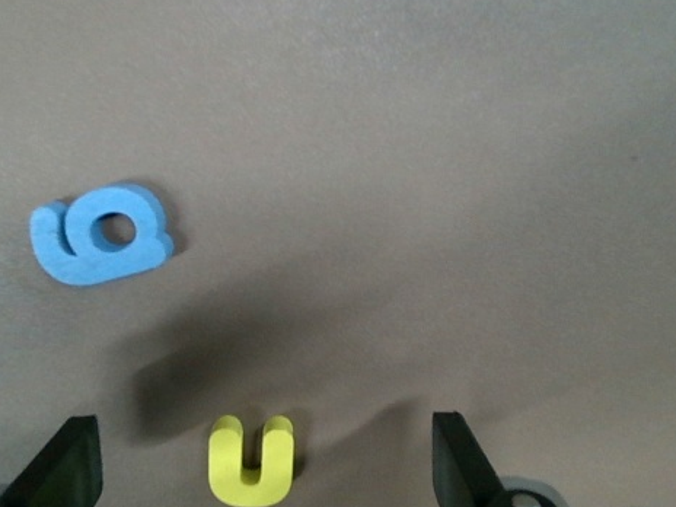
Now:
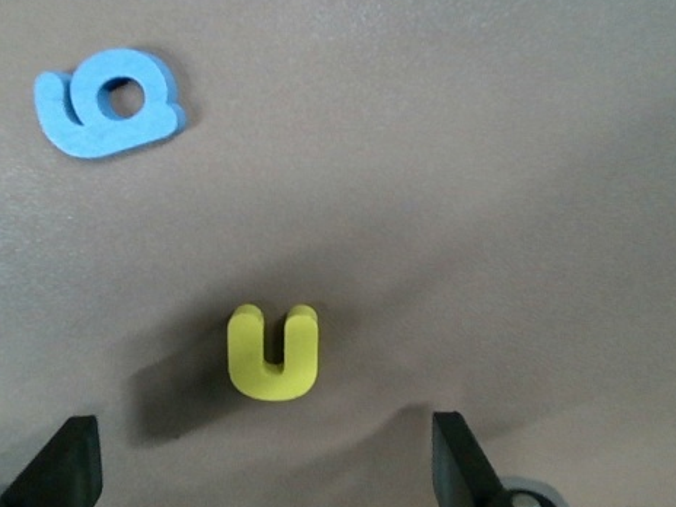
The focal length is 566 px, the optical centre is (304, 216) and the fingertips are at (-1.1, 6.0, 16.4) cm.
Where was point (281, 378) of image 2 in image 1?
[258, 487]
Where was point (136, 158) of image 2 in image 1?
[126, 283]
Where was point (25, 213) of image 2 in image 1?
[15, 329]
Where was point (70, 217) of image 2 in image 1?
[60, 334]
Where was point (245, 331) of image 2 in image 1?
[225, 446]
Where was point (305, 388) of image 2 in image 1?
[281, 493]
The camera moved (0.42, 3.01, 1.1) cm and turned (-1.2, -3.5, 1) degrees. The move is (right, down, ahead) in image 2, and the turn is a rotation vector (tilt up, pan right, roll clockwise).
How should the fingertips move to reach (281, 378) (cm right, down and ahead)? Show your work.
In image 1: (258, 487)
Lens distortion: small
Without the rotation = (258, 487) rotated by (1.2, 3.5, -1) degrees = (298, 472)
Parallax in y = 472 − 378 = 94 px
Pixels from centre = 472 − 216 = 256 px
Depth = (focal length × move down − pixels from centre × move ahead) ÷ parallax = (566 × 3.01 − 256 × 1.1) ÷ 94 = (1703.66 − 281.6) ÷ 94 = 1422.06 ÷ 94 = 15.1 cm
Right of the camera = (x − centre x) × depth ÷ focal length = (281 − 304) × 15.1 ÷ 566 = -0.6 cm
Down from the camera = (y − centre y) × depth ÷ focal length = (378 − 216) × 15.1 ÷ 566 = 4.3 cm
Offset = (right, down, depth) − fingertips = (-0.6, 4.3, 15.1) − (-1.1, 6.0, 16.4) = (0.5, -1.7, -1.3) cm
Would the fingertips close on that exact spot? maybe
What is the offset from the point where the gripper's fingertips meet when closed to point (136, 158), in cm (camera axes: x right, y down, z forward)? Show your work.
In image 1: (126, 283)
Lens distortion: small
Without the rotation = (126, 283) rotated by (1.2, 3.5, -1) degrees = (165, 273)
Parallax in y = 273 − 158 = 115 px
Pixels from centre = 273 − 216 = 57 px
Depth = (focal length × move down − pixels from centre × move ahead) ÷ parallax = (566 × 3.01 − 57 × 1.1) ÷ 115 = (1703.66 − 62.7) ÷ 115 = 1640.96 ÷ 115 = 14.3 cm
Right of the camera = (x − centre x) × depth ÷ focal length = (136 − 304) × 14.3 ÷ 566 = -4.2 cm
Down from the camera = (y − centre y) × depth ÷ focal length = (158 − 216) × 14.3 ÷ 566 = -1.5 cm
Offset = (right, down, depth) − fingertips = (-4.2, -1.5, 14.3) − (-1.1, 6.0, 16.4) = (-3.1, -7.5, -2.1) cm
Would the fingertips close on that exact spot? no
